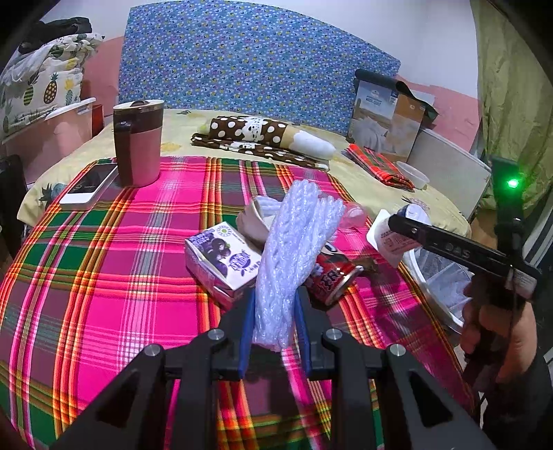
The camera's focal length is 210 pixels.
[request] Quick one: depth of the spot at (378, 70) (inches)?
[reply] The spot at (378, 70) sits about 41.2 in away.
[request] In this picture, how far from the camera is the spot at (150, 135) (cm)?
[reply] About 24.6 cm.
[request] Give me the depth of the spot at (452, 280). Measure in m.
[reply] About 0.357 m from the camera.
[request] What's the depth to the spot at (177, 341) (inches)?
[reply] Its depth is about 5.6 in.
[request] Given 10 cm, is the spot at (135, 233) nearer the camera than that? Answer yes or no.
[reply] No.
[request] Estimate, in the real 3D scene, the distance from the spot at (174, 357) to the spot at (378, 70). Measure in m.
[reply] About 1.799 m apart.
